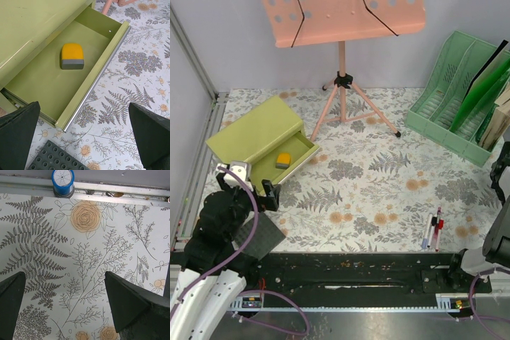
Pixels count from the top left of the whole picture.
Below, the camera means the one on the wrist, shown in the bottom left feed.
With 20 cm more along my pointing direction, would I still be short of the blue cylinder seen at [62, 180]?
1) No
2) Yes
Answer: 1
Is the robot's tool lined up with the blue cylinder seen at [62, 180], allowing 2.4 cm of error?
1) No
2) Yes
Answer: 1
